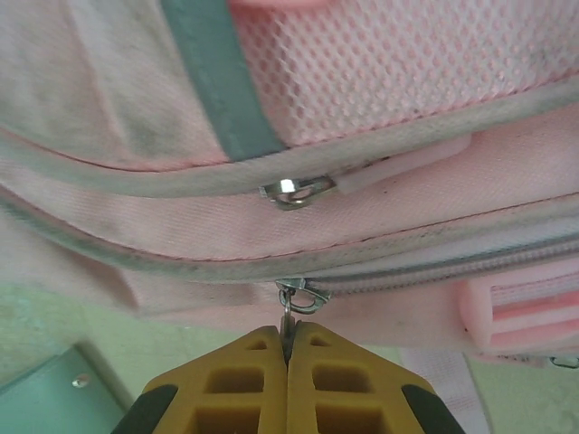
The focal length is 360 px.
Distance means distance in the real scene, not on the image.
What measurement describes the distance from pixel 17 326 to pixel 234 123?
18.4 centimetres

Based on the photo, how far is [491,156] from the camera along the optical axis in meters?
0.077

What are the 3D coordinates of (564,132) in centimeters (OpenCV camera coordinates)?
(5.8, -1.7, 7.4)

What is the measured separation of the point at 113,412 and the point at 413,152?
18.7 cm

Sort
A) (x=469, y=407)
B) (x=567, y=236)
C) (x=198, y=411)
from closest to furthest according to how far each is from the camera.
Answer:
(x=198, y=411) → (x=567, y=236) → (x=469, y=407)

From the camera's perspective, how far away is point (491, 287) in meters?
0.091

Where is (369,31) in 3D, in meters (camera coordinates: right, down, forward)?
(0.014, -0.032, 0.062)

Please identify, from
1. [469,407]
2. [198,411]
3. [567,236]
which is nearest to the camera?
[198,411]

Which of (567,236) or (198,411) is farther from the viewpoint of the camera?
(567,236)

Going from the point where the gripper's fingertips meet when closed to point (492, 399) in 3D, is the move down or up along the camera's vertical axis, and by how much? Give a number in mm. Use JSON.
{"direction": "down", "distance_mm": 49}

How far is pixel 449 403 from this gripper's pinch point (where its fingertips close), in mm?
114

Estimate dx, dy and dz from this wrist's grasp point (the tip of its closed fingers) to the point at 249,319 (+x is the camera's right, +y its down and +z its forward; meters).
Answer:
(-0.013, 0.001, 0.025)

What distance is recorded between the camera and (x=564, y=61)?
0.064 m

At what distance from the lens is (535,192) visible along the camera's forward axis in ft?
0.253

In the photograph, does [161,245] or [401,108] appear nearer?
[401,108]

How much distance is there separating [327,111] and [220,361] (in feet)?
0.176

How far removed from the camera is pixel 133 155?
0.074 meters

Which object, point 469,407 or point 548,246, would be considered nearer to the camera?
point 548,246

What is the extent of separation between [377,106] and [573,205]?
1.94 inches

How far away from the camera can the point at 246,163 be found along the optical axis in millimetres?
71

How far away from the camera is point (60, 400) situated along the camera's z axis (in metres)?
0.164

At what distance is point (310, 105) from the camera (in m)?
0.066

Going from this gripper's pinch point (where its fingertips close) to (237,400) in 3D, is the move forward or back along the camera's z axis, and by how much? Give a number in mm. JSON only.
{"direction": "back", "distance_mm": 34}

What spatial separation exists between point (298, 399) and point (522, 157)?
6.7cm

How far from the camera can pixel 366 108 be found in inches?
2.62

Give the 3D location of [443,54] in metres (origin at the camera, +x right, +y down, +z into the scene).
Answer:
(0.028, -0.029, 0.064)
